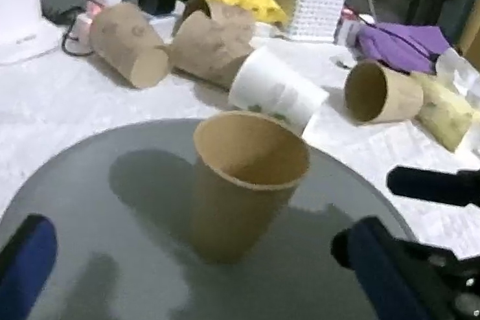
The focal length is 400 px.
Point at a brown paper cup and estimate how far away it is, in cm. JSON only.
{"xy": [240, 188], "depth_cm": 20.0}
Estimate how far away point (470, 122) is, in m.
0.39
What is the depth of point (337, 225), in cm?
29.4
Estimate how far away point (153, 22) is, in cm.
52.1
